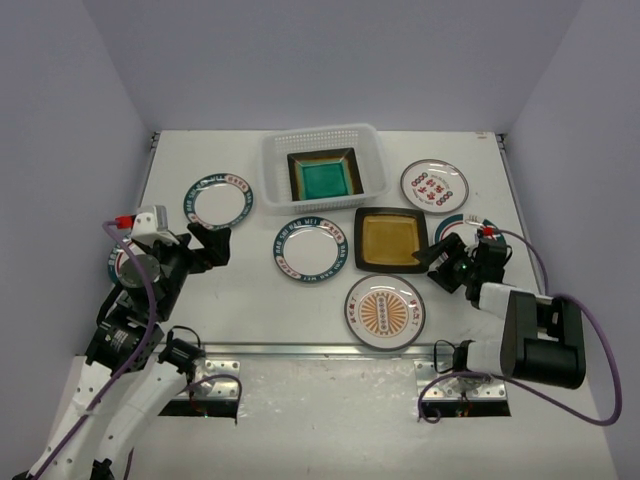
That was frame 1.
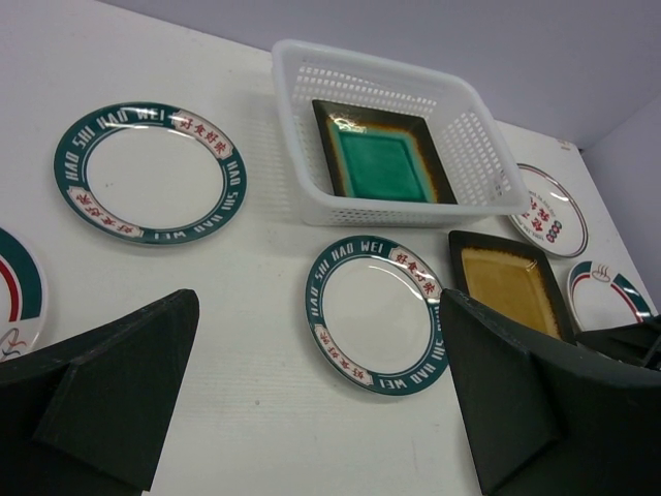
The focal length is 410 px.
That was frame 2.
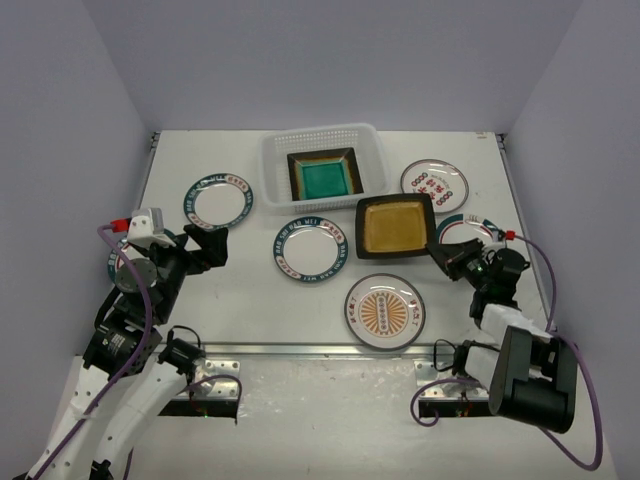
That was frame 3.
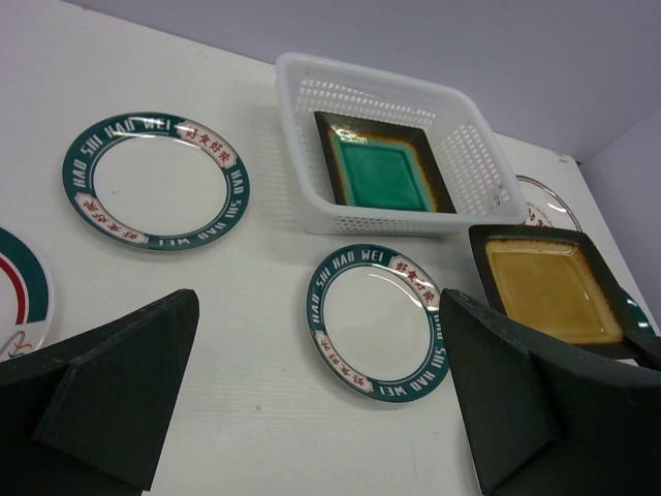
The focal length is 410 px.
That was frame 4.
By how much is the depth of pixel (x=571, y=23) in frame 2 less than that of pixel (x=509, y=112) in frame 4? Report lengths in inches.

5.7 inches

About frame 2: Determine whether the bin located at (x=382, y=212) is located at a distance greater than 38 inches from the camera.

no

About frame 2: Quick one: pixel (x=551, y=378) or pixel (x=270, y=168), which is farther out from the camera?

pixel (x=270, y=168)

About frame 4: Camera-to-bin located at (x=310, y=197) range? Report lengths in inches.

~16.8 inches

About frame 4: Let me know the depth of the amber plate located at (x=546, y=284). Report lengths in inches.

~20.6 inches

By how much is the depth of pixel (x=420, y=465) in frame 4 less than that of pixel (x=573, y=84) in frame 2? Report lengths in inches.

13.6 inches

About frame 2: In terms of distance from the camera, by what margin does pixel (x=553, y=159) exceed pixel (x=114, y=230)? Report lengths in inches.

~17.7 inches

